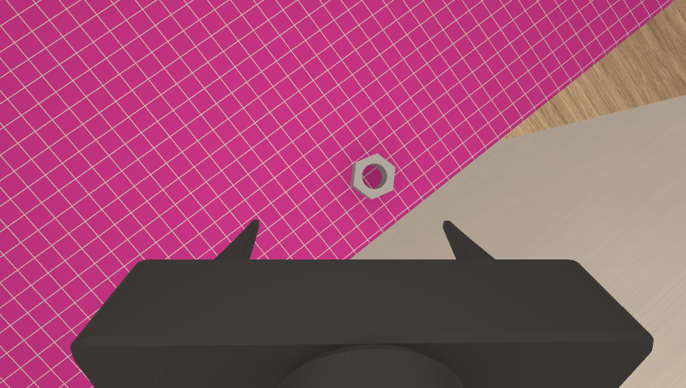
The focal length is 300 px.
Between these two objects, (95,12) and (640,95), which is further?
(640,95)

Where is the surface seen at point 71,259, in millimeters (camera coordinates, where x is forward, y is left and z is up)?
(228, 207, -50)

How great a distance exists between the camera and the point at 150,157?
9.17 inches

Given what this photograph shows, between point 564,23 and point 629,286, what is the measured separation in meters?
0.279

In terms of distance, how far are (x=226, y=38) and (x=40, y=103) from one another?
14.6 cm

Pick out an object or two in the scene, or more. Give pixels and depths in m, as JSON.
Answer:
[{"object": "nut", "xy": [384, 171], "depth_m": 0.242}]

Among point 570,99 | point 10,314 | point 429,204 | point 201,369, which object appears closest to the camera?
point 201,369

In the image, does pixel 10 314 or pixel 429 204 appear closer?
pixel 10 314

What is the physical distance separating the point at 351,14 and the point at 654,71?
175.5cm

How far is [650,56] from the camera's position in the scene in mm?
1297

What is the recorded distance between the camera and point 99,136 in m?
0.229

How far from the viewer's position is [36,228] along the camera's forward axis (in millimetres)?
225

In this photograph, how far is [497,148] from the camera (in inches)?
41.02

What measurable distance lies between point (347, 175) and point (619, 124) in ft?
2.317

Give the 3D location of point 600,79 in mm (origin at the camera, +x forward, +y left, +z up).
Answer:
(1271, -1097, 487)

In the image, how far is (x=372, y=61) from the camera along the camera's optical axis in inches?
9.92

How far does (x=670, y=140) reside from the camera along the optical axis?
1.571 feet

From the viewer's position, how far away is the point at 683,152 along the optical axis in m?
0.437
